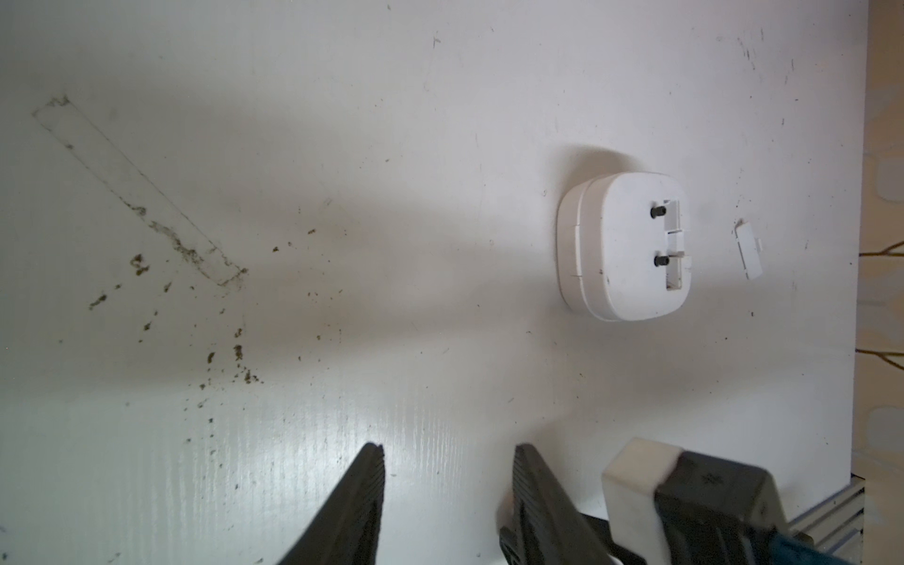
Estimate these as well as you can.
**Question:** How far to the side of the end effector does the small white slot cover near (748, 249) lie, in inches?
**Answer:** 12 in to the right.

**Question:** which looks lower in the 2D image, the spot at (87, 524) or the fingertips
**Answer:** In the 2D image, the spot at (87, 524) appears lower than the fingertips.

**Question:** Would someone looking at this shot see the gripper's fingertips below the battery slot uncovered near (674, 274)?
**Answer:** Yes.

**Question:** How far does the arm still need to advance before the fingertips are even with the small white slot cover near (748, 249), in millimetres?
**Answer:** Still 238 mm.

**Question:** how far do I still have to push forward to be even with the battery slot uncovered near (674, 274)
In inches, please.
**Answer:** Still 5 in.

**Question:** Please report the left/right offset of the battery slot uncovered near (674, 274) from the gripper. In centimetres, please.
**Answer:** Roughly 15 cm to the right for the battery slot uncovered near (674, 274).

